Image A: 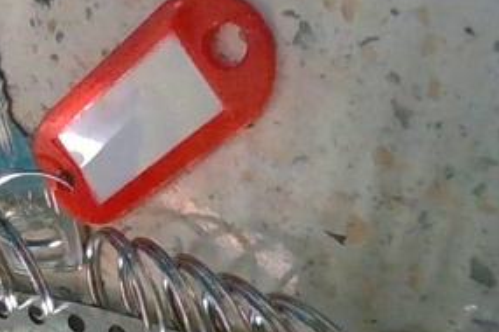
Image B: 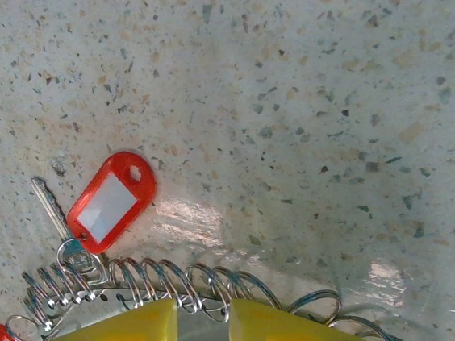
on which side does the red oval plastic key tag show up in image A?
Left
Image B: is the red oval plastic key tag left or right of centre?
Left
